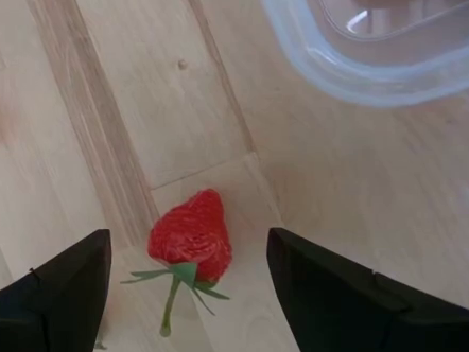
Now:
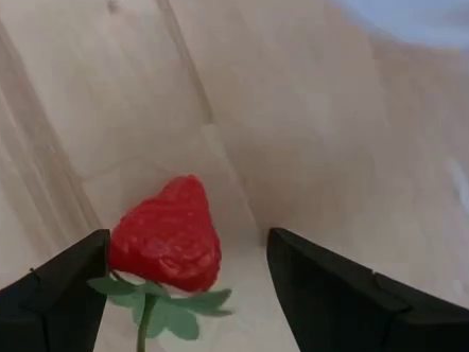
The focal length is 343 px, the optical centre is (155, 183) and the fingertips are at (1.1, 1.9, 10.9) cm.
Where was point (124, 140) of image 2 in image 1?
[184, 161]
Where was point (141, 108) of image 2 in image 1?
[199, 138]
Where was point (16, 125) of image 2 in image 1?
[108, 146]
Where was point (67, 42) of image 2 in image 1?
[148, 89]
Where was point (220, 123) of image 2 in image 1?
[260, 152]
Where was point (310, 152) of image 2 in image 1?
[334, 177]
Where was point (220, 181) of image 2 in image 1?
[257, 196]
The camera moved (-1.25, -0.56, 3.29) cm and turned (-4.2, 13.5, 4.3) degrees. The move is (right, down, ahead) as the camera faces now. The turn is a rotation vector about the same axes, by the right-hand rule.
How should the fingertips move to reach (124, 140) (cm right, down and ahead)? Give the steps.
Same point in image 1: (184, 161)
Lens distortion: small
Without the rotation = (184, 161) rotated by (4.2, -13.5, -4.3) degrees = (100, 136)
Shift in x = 100 - 124 = -24 px
Pixels from centre = 100 - 155 = -55 px
Depth = (focal length * move right - pixels from centre * move ahead) / shift = (343 * (-1.25) - (-55) * 3.29) / (-24) = (-428.75 - (-180.95)) / (-24) = -247.8 / (-24) = 10.3 cm
Right of the camera = (x - centre x) * depth / focal length = (124 - 155) * 10.3 / 343 = -0.9 cm
Down from the camera = (y - centre y) * depth / focal length = (140 - 183) * 10.3 / 343 = -1.3 cm
Offset = (right, down, depth) - fingertips = (-0.9, -1.3, 10.3) - (1.1, 1.9, 10.9) = (-2.0, -3.2, -0.6) cm
Between the fingers? no
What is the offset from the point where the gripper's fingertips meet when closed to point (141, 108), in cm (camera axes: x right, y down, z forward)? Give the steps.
Same point in image 1: (199, 138)
Lens distortion: small
Without the rotation = (199, 138) rotated by (4.2, -13.5, -4.3) degrees = (113, 112)
Shift in x = 113 - 141 = -28 px
Pixels from centre = 113 - 155 = -42 px
Depth = (focal length * move right - pixels from centre * move ahead) / shift = (343 * (-1.25) - (-42) * 3.29) / (-28) = (-428.75 - (-138.18)) / (-28) = -290.57 / (-28) = 10.4 cm
Right of the camera = (x - centre x) * depth / focal length = (141 - 155) * 10.4 / 343 = -0.4 cm
Down from the camera = (y - centre y) * depth / focal length = (108 - 183) * 10.4 / 343 = -2.3 cm
Offset = (right, down, depth) - fingertips = (-0.4, -2.3, 10.4) - (1.1, 1.9, 10.9) = (-1.5, -4.2, -0.5) cm
Between the fingers? no
